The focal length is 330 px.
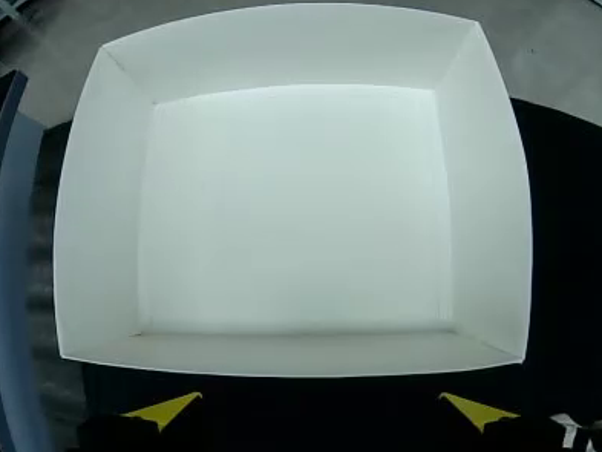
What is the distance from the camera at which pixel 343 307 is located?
0.336m

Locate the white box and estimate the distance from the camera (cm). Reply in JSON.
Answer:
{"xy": [294, 195], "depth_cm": 35.8}

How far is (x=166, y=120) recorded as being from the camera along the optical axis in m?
0.385

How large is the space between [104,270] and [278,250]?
0.616ft

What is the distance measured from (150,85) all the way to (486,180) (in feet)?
1.275

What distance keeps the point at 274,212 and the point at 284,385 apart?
0.192 metres

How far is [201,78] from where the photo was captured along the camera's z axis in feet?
1.159

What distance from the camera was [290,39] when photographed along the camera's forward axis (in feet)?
0.976

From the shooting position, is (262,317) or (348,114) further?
(348,114)

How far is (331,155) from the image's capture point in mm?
363

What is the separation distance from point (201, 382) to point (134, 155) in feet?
0.920

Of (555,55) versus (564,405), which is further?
(555,55)

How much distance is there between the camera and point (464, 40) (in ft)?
0.870

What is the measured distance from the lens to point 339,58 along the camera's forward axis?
1.084 feet

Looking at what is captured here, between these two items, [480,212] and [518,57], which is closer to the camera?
[480,212]

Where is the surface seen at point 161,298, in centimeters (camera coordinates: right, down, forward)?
(-16.4, 7.9, 34.8)

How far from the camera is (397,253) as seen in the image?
13.44 inches

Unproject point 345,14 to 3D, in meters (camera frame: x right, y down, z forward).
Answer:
(0.037, -0.204, 0.260)
